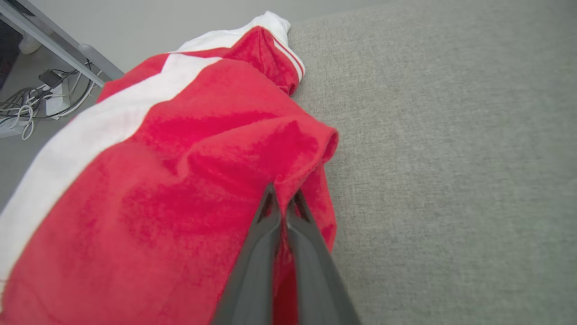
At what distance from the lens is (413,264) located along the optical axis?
10.9cm

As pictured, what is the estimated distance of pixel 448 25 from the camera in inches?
6.78

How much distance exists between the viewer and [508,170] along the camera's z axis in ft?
0.38

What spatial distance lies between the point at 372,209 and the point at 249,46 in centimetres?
12.9

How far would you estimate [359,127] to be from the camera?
0.15m

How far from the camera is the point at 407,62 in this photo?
0.533 ft

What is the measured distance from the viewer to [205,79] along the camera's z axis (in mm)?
129

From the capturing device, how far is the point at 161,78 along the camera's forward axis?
0.14m

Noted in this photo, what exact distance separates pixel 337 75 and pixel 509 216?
13.5cm

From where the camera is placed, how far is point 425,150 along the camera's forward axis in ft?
0.43

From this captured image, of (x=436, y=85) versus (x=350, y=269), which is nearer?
(x=350, y=269)

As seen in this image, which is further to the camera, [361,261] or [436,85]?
[436,85]

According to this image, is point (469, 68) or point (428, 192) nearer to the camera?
point (428, 192)

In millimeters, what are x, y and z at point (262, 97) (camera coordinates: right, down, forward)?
(-13, -32, 122)

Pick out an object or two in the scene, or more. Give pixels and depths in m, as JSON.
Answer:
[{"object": "floor", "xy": [135, 27], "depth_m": 0.533}]

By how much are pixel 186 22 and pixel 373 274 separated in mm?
628

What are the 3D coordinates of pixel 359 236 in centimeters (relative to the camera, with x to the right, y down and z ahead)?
(3.9, 4.3, 12.0)

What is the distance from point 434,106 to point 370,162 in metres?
0.06
